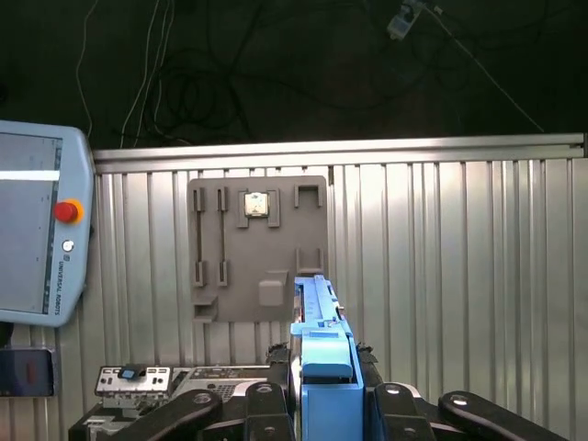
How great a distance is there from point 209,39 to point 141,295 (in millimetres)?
1141

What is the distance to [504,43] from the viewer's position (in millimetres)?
1326

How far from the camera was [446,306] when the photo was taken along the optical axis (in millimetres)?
549

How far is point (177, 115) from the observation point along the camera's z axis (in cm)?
138.2

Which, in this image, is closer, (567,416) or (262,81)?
(567,416)

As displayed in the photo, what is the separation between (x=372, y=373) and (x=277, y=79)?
4.474ft

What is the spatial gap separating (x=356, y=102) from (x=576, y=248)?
965 millimetres

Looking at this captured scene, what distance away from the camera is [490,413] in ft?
0.333

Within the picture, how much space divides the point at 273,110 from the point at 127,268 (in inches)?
37.79

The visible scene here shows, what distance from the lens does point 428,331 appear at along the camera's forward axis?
55.0 centimetres

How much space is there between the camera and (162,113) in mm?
1384

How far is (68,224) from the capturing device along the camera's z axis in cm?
52.4

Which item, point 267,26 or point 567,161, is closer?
point 567,161

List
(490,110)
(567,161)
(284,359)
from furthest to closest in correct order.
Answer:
1. (490,110)
2. (567,161)
3. (284,359)

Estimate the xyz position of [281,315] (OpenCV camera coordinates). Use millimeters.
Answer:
(-18, 137, 551)

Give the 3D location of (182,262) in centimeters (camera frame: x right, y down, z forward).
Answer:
(-17.1, 5.7, 55.9)

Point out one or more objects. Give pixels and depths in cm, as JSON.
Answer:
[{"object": "grey fixture tray", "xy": [276, 286], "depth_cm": 41.0}, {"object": "ribbed metal table", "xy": [459, 275], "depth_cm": 54.7}, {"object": "teach pendant", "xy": [37, 230], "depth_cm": 53.0}]

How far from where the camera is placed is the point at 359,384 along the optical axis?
125 millimetres
